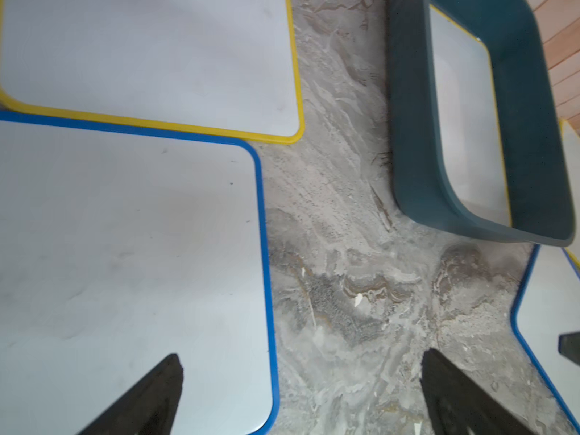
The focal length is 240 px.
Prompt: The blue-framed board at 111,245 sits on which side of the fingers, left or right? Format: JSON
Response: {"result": "left"}

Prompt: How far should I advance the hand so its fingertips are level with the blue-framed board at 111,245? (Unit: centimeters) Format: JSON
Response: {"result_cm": 7.2}

